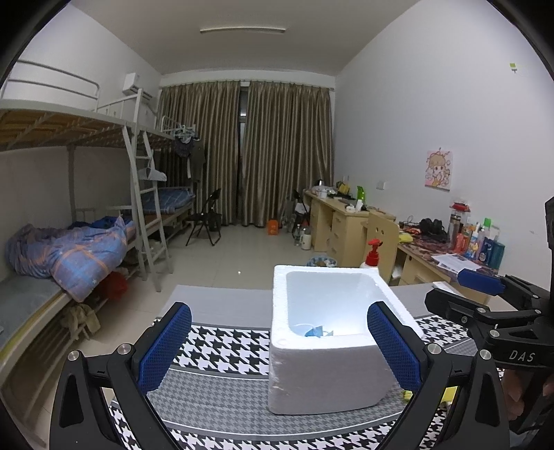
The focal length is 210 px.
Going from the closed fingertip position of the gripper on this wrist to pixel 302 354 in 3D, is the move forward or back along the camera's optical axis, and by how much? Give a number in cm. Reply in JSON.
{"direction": "forward", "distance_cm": 5.0}

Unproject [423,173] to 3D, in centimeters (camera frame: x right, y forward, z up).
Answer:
(123.6, 144.7, 57.5)

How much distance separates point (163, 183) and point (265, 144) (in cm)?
202.3

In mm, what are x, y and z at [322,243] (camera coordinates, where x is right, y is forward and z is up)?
(570, 2777, -34)

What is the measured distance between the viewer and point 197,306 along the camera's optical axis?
1.534ft

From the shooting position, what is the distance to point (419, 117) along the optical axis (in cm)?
136.6

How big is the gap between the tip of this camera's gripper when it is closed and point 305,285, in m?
0.212

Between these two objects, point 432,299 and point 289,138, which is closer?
point 432,299

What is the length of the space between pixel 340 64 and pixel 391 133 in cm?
209.2

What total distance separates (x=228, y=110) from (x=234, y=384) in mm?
3988

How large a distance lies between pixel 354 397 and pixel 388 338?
0.218 metres

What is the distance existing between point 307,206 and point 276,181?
0.801m

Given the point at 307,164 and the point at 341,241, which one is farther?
the point at 307,164

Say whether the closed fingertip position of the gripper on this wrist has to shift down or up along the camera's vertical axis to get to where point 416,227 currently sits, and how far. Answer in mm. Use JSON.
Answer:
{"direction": "up", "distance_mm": 139}

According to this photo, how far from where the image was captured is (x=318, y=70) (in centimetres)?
300.1

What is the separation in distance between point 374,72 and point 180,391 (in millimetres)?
3233

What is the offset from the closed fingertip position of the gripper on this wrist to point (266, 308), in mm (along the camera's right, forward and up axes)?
(-28, 357, -126)

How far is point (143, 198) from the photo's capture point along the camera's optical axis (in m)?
2.717

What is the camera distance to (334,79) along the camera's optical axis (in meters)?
3.180

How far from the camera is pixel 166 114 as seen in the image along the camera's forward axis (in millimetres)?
3092

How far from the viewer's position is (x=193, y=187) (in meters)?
3.543

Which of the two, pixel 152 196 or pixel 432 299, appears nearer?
pixel 432 299

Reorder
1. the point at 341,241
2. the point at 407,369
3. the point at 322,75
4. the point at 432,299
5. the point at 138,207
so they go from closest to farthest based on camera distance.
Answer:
the point at 407,369
the point at 432,299
the point at 138,207
the point at 341,241
the point at 322,75

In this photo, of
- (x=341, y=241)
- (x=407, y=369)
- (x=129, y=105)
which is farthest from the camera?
(x=129, y=105)

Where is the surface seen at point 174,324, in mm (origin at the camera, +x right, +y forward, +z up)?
(-50, 87, -40)

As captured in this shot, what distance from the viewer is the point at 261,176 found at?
11.942ft

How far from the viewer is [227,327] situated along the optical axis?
0.412 m
